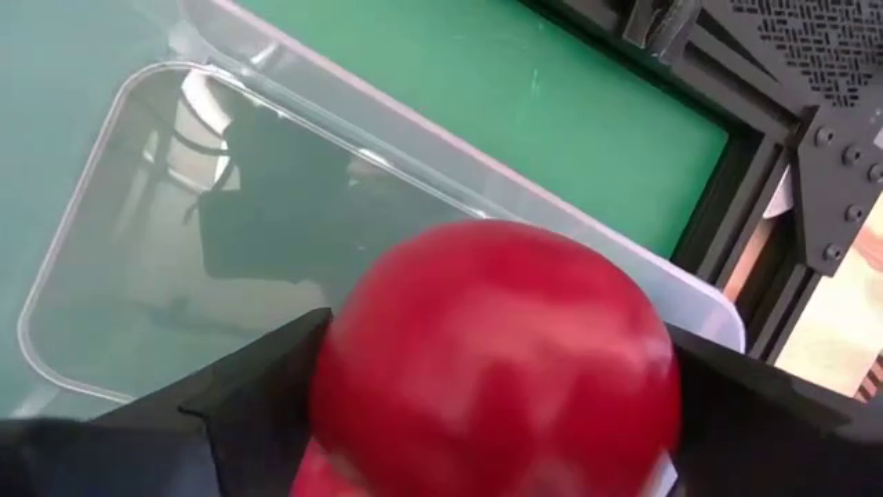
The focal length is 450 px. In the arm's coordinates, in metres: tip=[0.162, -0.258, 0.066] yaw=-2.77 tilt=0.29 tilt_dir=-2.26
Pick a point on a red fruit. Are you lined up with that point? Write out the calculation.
Red fruit: at (498, 388)
Going straight down, the gripper lands at: (485, 327)
Offset right in the image ≈ -0.012 m (measured in the arm's xy plane; from this camera angle, the point appears right of the landing spot)
Offset up in the image ≈ 0.008 m (measured in the arm's xy plane; from this camera angle, the point appears below the landing spot)
Image right, in the arm's axes = (cos(yaw), sin(yaw)) = (cos(-2.77), sin(-2.77)) = (-0.932, -0.363)
Image up, in the arm's axes = (-sin(yaw), cos(yaw)) = (0.363, -0.932)
Move = offset right * image right + offset up * image up = -0.012 * (-0.932, -0.363) + 0.008 * (0.363, -0.932) = (0.014, -0.003) m
Target = tip + move = (0.162, -0.258) + (0.014, -0.003) = (0.176, -0.261) m
Length of the move = sqrt(0.014^2 + (-0.003)^2) = 0.014 m
Lined up (within 0.02 m)? 0.014 < 0.02, so yes
